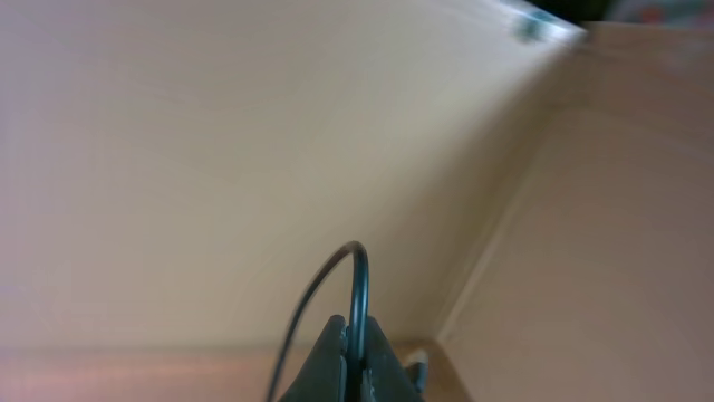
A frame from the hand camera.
Q: From where this photo was taken, how far away is the spot at pixel (537, 255)? Measure in cm.
A: 72.5 cm
Q: From where this photo was taken, how far away is the spot at pixel (420, 300)? Measure in cm.
A: 86.3 cm
Q: From where this photo was taken, how far away is the spot at pixel (595, 162)? Measure in cm.
A: 64.3 cm
Q: From where this photo was taken, how far away is the spot at pixel (31, 168)? Measure in cm.
A: 48.7 cm
Q: From where this photo was taken, how far away is the spot at pixel (459, 209)? Measure in cm.
A: 75.7 cm
Q: From where this photo was taken, how far away is the spot at pixel (476, 34)? Measure in cm.
A: 58.2 cm
